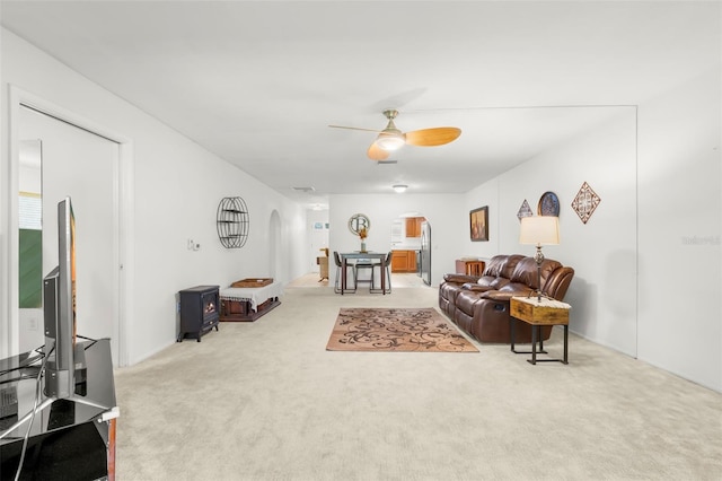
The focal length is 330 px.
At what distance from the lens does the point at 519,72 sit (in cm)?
249

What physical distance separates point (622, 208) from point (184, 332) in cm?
487

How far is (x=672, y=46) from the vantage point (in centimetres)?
220

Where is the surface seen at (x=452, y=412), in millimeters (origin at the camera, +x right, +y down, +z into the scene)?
(605, 1133, 2201)

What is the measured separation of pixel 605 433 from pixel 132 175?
413 centimetres

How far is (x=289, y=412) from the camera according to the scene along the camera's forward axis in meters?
2.20

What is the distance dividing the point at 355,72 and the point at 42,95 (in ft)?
7.01

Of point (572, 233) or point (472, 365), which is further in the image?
point (572, 233)

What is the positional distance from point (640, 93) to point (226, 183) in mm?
5072

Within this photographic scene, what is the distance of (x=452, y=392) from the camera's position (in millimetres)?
2502

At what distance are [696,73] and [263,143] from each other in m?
4.23

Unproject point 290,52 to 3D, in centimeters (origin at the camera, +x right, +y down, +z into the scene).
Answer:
(-47, -125, 222)

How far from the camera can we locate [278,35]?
80.4 inches

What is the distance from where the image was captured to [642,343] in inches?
123

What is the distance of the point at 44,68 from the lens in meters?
2.25

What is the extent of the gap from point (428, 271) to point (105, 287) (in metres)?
7.07

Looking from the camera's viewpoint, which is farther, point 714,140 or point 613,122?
point 613,122

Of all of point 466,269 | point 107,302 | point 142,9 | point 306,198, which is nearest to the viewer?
point 142,9

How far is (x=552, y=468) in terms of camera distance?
1668 millimetres

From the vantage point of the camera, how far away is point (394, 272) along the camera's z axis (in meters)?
11.6

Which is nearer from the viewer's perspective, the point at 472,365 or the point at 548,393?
the point at 548,393

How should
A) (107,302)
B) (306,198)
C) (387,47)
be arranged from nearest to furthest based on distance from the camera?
1. (387,47)
2. (107,302)
3. (306,198)

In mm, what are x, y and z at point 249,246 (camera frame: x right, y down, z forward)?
(-2057, 115, 6188)
